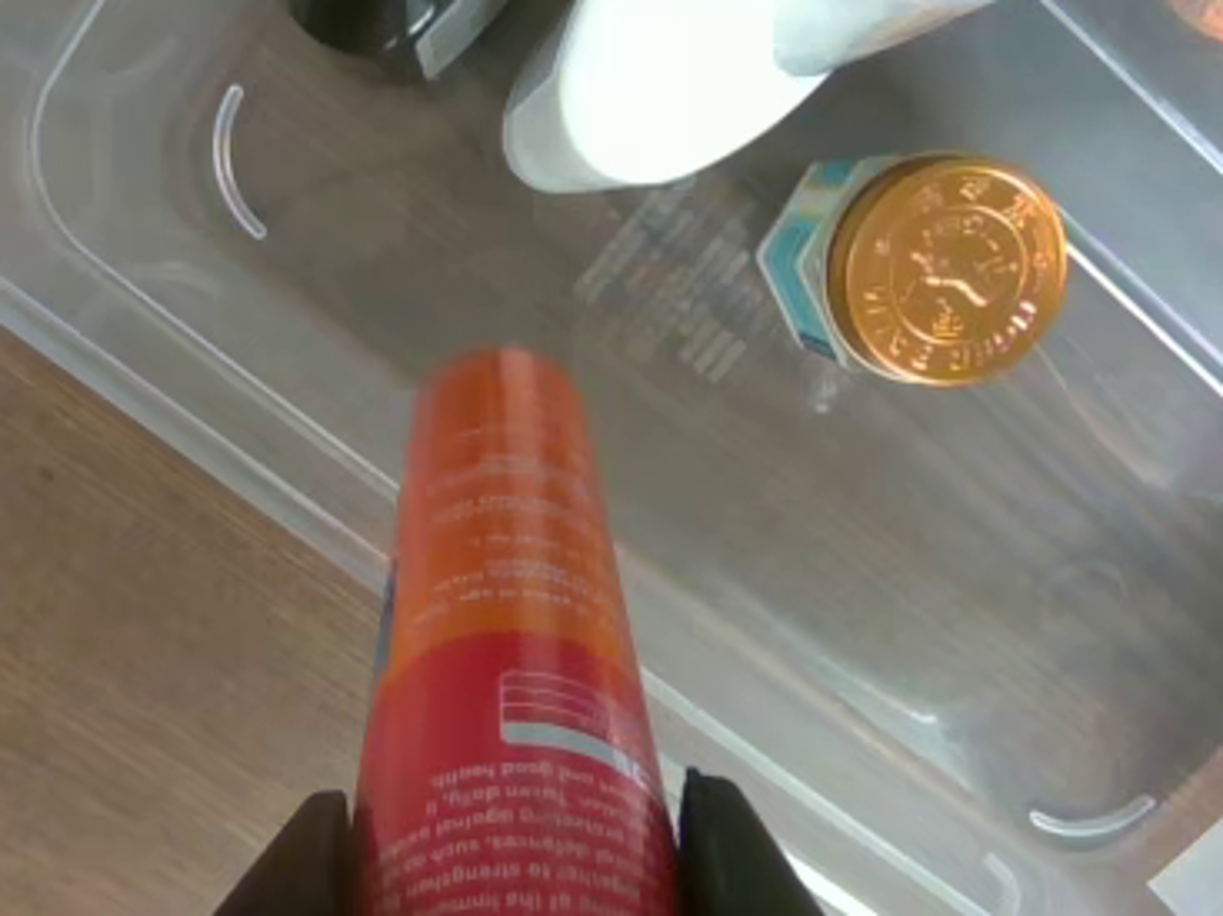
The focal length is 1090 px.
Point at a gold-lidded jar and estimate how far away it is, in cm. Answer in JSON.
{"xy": [951, 271], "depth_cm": 18.6}
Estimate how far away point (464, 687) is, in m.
0.089
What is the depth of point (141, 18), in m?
0.224
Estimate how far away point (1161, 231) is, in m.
0.241
